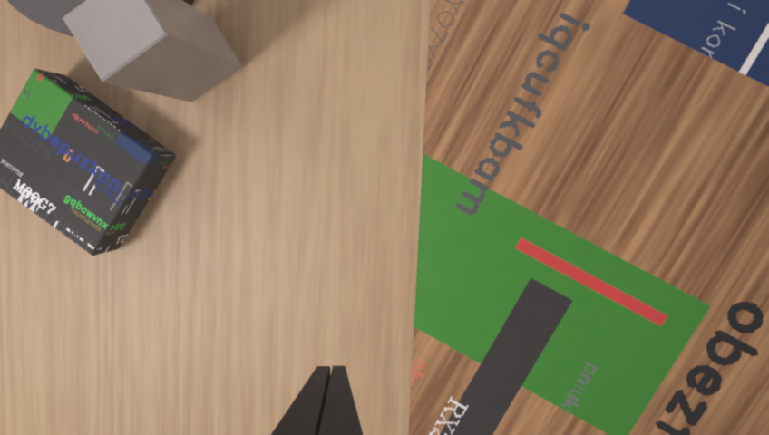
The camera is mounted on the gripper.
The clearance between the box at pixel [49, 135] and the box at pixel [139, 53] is 2.7 cm.
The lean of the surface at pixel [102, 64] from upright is 90 deg.
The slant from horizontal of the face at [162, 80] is 90 deg.
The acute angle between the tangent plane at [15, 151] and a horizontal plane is 0 deg.
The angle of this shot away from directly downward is 9 deg.
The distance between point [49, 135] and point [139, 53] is 9.7 cm.
